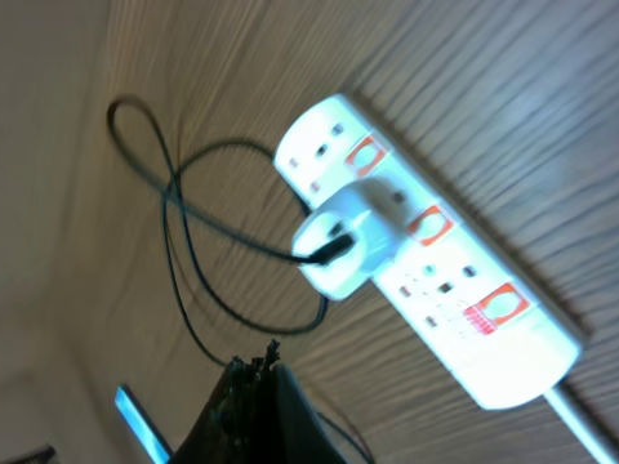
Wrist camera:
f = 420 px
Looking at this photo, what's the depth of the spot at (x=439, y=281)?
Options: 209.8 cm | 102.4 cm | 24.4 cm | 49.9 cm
24.4 cm
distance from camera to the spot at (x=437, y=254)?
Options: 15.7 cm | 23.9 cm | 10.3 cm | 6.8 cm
23.9 cm
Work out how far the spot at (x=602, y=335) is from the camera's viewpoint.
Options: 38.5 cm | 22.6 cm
22.6 cm
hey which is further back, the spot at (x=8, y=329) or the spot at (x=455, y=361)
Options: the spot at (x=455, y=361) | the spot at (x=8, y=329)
the spot at (x=8, y=329)
